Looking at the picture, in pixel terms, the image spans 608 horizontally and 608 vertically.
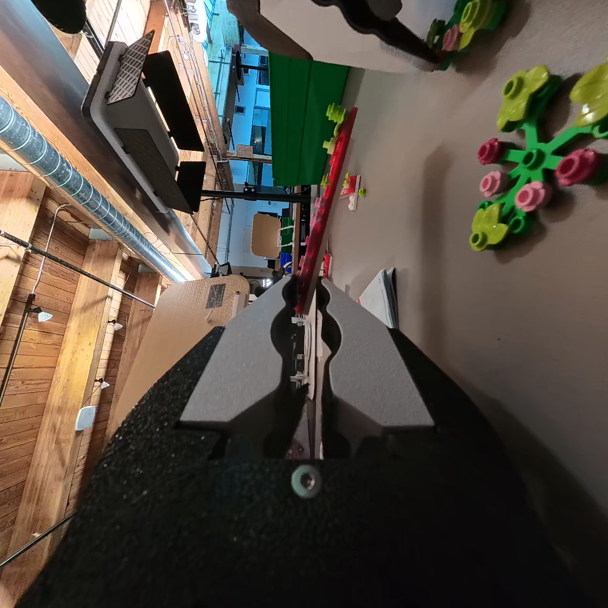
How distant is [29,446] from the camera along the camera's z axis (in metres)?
2.73

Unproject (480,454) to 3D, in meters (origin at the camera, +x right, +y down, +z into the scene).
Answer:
(0.040, 0.034, 0.058)

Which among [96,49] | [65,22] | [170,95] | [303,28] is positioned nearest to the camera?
[303,28]

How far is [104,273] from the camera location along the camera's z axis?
10.904ft

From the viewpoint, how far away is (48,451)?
9.130 feet

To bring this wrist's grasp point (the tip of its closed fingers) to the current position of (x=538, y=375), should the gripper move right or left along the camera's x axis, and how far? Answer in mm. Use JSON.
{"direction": "right", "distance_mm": 65}

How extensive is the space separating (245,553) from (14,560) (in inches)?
180.13

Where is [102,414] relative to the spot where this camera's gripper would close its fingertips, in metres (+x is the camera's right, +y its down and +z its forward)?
(-3.041, 1.685, 3.696)

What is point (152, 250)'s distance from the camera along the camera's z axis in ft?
11.55

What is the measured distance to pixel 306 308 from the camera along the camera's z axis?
0.13m

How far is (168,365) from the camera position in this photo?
0.52 m

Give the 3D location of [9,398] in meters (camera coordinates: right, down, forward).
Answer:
(-2.882, 0.927, 2.500)

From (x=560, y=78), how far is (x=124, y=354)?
5.22 meters

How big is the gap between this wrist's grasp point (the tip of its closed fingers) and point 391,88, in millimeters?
161

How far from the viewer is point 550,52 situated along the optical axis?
7.2cm

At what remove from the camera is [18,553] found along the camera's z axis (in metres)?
2.04

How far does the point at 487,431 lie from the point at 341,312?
5.8 cm

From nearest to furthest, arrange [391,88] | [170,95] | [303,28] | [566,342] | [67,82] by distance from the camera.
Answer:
[566,342], [303,28], [391,88], [170,95], [67,82]

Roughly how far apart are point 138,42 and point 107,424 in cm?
501.3

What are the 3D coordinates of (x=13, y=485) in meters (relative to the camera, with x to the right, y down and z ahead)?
(-2.933, 1.832, 2.578)

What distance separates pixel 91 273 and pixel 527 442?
14.144ft

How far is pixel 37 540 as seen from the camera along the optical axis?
220.2cm

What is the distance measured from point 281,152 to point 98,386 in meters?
4.51

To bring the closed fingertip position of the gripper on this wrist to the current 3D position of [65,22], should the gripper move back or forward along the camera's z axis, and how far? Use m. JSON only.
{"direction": "forward", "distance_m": 0.991}

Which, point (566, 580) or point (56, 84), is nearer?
point (566, 580)

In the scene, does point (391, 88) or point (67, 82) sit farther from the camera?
point (67, 82)

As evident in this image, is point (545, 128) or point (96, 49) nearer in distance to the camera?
point (545, 128)
